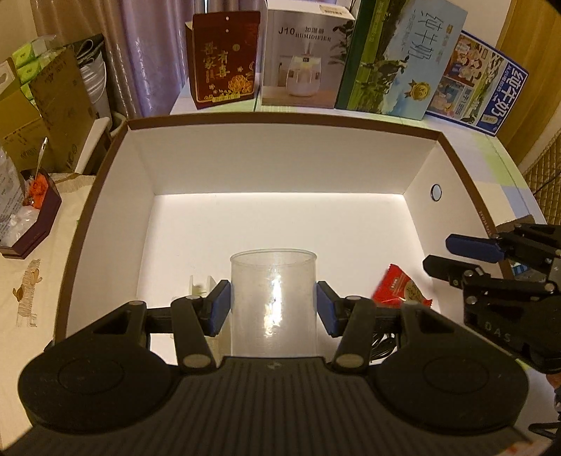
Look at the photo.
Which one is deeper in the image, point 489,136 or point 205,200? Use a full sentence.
Of point 205,200 and point 489,136, the one sitting further away is point 489,136.
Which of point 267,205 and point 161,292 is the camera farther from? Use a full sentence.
Of point 267,205 and point 161,292, the one sitting further away is point 267,205.
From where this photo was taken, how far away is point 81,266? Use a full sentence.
The image puts point 81,266 at a depth of 14.3 centimetres.
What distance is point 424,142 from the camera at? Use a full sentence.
From where the picture was taken, point 424,142 is about 25.2 centimetres away.
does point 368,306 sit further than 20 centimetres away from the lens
No.
